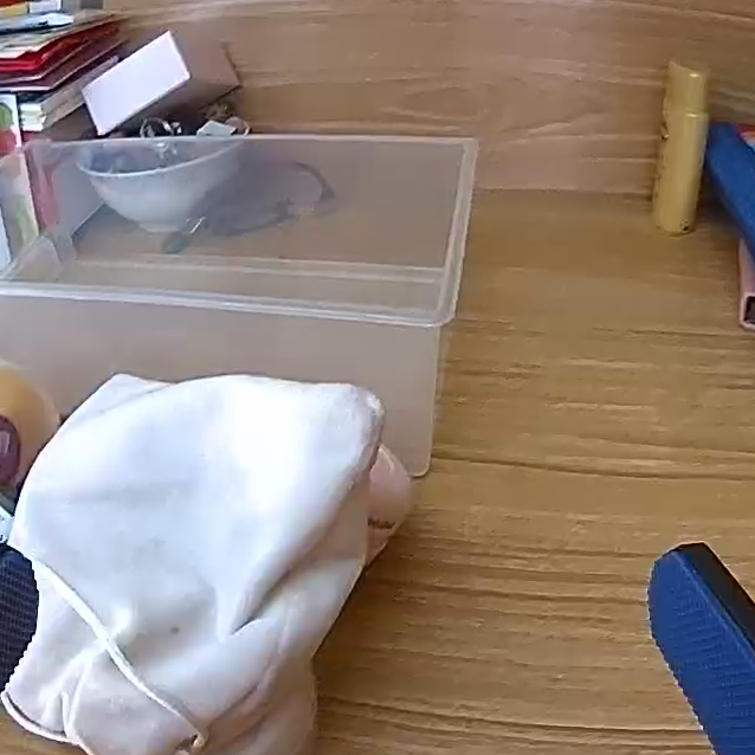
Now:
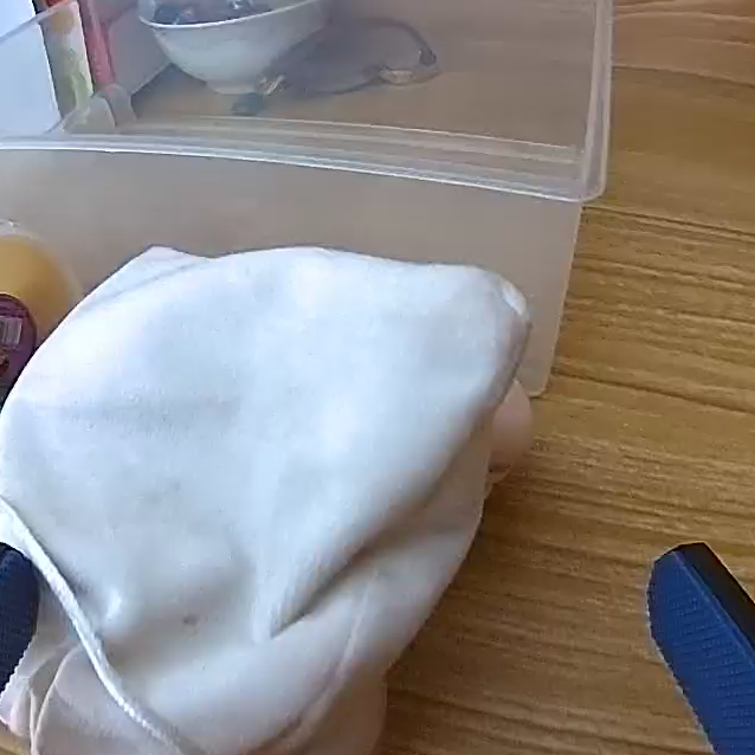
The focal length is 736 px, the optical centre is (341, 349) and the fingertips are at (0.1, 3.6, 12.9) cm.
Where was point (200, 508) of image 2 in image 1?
[175, 555]
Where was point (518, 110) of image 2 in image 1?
[399, 239]
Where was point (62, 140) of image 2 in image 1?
[35, 289]
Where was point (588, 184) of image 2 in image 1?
[442, 312]
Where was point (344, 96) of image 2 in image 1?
[257, 232]
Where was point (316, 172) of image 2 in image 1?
[235, 313]
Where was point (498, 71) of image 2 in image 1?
[384, 204]
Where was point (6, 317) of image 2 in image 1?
out of view
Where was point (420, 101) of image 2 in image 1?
[320, 234]
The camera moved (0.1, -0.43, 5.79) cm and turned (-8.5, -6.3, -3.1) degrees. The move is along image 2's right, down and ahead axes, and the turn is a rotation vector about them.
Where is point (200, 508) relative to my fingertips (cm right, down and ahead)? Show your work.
Same point in image 1: (175, 555)
Lens distortion: too large to triangulate
Depth ~ 11.1 cm
Right of the camera = (x - centre x) * depth / focal length = (200 - 341) * 11.1 / 736 = -2.1 cm
Down from the camera = (y - centre y) * depth / focal length = (508 - 349) * 11.1 / 736 = 2.4 cm
Offset = (right, down, depth) - fingertips = (-2.1, 2.4, 11.1) - (0.1, 3.6, 12.9) = (-2.2, -1.2, -1.8) cm
If I closed now, would that point be between the fingertips? maybe
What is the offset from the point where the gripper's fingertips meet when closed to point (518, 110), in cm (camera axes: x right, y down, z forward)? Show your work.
Same point in image 1: (399, 239)
Lens distortion: too large to triangulate
Depth ~ 30.3 cm
Right of the camera ~ 7.8 cm
Down from the camera ~ -10.4 cm
Offset = (right, down, depth) - fingertips = (7.8, -10.4, 30.3) - (0.1, 3.6, 12.9) = (7.7, -14.0, 17.4) cm
If I closed now, would that point be between the fingertips? no
